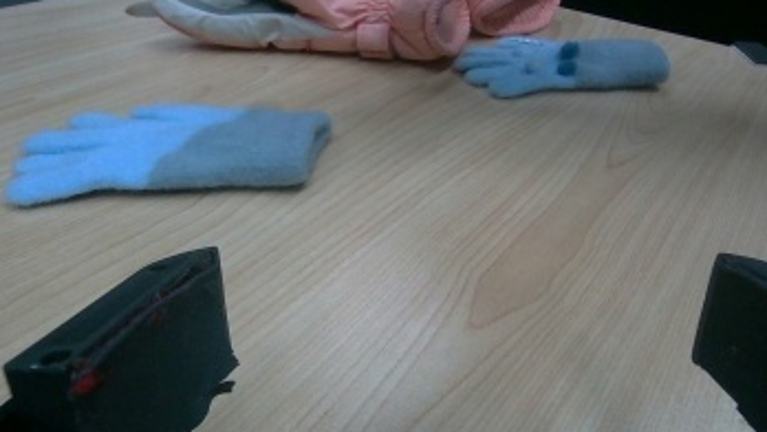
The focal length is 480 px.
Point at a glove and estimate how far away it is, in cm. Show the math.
Location: (184, 146)
Opposite edges: (18, 161), (330, 137)
Apparent span = √((330 − 18)² + (161 − 137)²) = 313 px
Real span ≈ 13.8 cm
Distance from the camera = focal length × real span / apparent span = 480 × 13.8 / 313 = 21.2 cm
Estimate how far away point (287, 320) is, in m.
0.16
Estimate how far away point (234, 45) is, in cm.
32.8
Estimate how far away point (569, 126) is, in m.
0.27
